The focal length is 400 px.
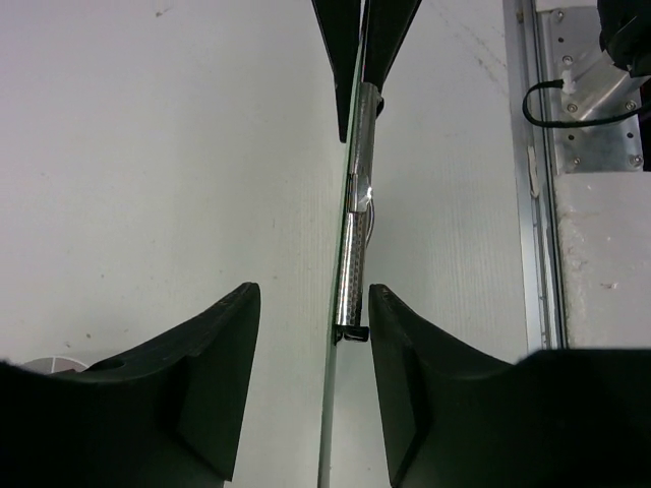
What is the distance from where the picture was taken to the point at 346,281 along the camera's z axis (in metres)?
0.135

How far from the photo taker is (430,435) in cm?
6.6

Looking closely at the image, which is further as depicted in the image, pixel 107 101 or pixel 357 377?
pixel 107 101

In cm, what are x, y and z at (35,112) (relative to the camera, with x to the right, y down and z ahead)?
(-38.8, -18.1, 51.9)

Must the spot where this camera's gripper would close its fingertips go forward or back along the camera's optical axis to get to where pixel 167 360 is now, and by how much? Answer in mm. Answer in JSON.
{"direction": "back", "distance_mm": 71}

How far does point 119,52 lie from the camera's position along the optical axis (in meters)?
0.524

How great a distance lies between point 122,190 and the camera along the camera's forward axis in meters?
0.486

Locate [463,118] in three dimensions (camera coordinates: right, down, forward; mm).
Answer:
(157, -151, 458)

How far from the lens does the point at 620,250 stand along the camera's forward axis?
0.408 m

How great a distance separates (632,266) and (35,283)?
0.672 meters

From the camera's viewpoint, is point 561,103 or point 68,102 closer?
point 561,103

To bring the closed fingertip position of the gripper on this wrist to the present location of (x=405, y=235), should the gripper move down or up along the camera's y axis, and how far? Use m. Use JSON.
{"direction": "up", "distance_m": 0.032}

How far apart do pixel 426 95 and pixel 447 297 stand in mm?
238

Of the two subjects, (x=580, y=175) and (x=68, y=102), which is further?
(x=68, y=102)

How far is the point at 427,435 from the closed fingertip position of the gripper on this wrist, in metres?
0.086

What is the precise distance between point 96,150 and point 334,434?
1.464ft

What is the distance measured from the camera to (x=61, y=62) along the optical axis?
1.739 feet

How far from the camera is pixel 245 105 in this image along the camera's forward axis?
48.9 cm

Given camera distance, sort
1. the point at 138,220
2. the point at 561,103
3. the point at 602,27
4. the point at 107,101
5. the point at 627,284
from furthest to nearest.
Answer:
the point at 107,101 → the point at 138,220 → the point at 561,103 → the point at 627,284 → the point at 602,27

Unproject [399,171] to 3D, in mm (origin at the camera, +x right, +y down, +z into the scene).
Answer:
(81, -89, 454)

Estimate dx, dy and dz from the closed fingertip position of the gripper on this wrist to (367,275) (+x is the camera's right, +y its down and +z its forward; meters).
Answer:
(0.049, 0.012, 0.287)

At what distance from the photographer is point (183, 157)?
0.485 metres

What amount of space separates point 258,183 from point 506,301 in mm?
305

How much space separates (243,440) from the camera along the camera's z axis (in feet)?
1.374

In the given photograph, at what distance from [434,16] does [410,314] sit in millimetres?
497

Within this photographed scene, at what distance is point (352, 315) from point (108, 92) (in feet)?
1.756

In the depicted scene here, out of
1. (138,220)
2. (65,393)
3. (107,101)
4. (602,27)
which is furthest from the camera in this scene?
(107,101)
